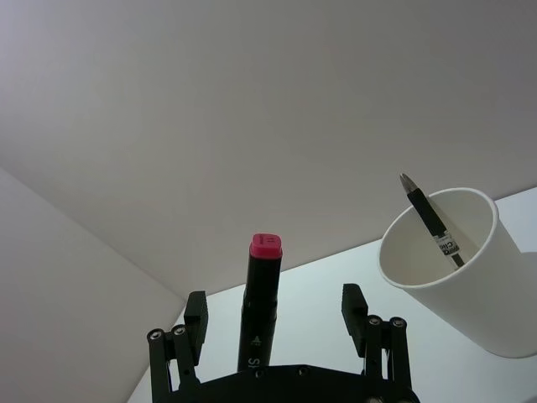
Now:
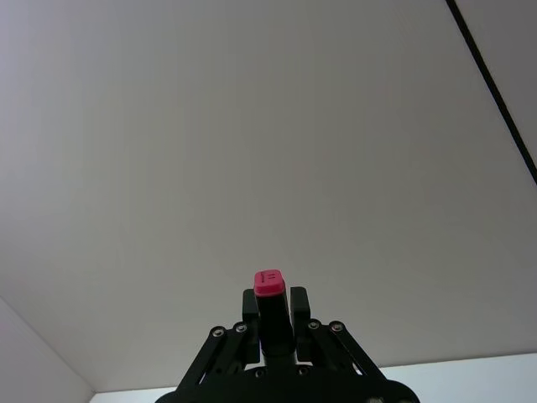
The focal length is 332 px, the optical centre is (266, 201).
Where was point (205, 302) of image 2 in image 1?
[273, 187]
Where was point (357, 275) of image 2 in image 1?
[428, 113]
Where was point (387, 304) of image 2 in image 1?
[462, 138]
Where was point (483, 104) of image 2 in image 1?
out of view
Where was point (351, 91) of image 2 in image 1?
out of view
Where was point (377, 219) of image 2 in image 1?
[447, 37]
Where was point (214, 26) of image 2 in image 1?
out of view
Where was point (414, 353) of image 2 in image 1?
[493, 187]
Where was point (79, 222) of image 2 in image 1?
[140, 135]
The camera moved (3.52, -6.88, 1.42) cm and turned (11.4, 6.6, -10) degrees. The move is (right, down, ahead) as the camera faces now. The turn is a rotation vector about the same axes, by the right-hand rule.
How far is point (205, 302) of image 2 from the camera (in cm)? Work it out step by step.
Same point in image 1: (273, 187)
Lens distortion: small
With the camera's turn undone = (273, 187) rotated by (-11.4, -6.6, 10) degrees = (231, 251)
Shift in y = 251 − 302 = -51 px
Pixels from centre = 251 − 201 = 50 px
Depth = (focal length × move down − pixels from centre × move ahead) / shift = (332 × (-6.88) − 50 × 1.42) / (-51) = (-2284.16 − 71) / (-51) = -2355.16 / (-51) = 46.2 cm
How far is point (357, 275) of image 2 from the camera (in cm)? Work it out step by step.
Same point in image 1: (428, 113)
Lens distortion: small
With the camera's turn undone = (428, 113) rotated by (-11.4, -6.6, 10) degrees = (386, 207)
Shift in y = 207 − 275 = -68 px
Pixels from centre = 207 − 201 = 6 px
Depth = (focal length × move down − pixels from centre × move ahead) / shift = (332 × (-6.88) − 6 × 1.42) / (-68) = (-2284.16 − 8.52) / (-68) = -2292.68 / (-68) = 33.7 cm
